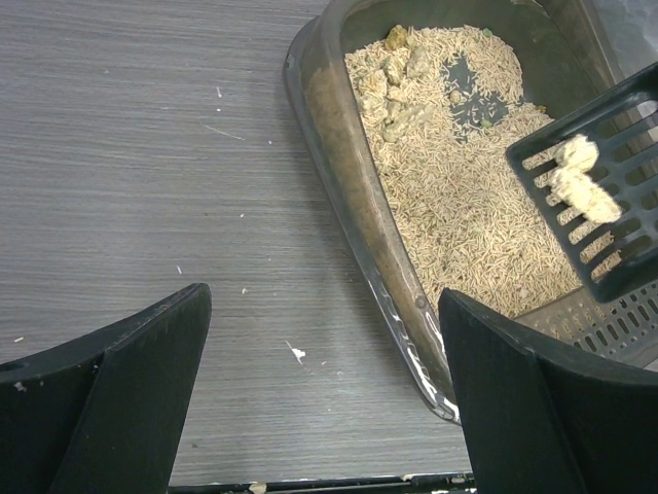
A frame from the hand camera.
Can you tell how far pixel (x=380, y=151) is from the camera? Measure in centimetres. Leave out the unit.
34.5

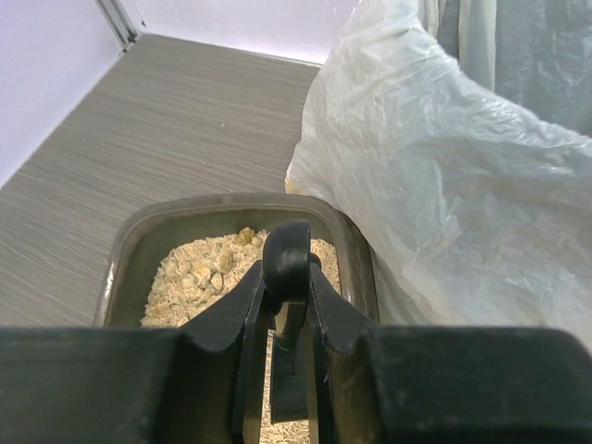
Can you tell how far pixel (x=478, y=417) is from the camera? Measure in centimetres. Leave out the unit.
2.9

